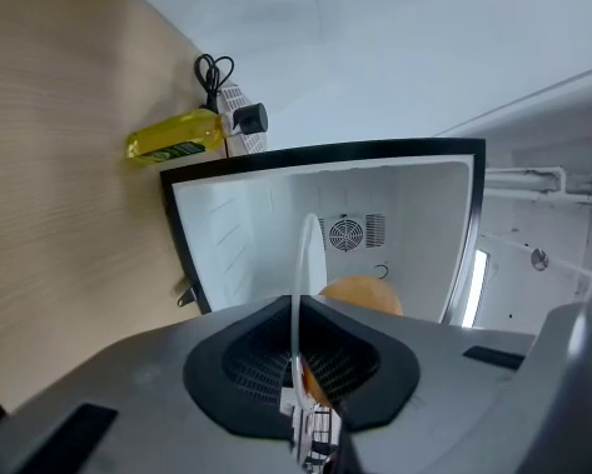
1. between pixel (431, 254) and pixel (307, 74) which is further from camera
pixel (307, 74)
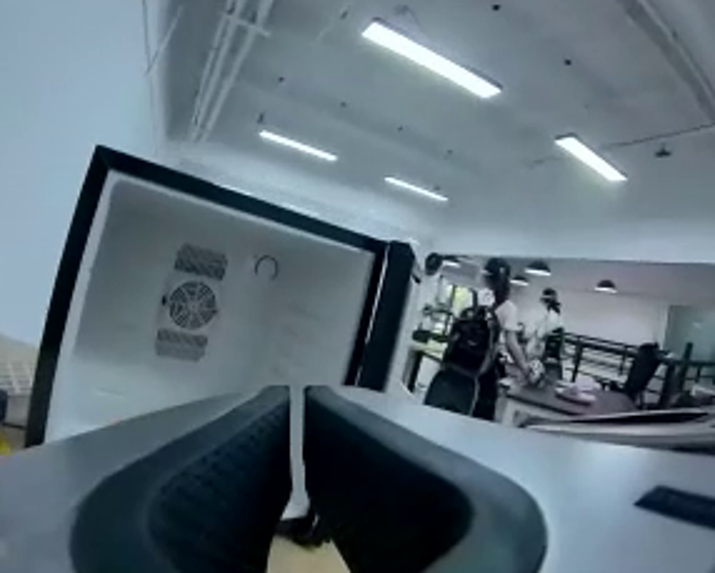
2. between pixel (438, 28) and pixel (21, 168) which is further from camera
pixel (438, 28)
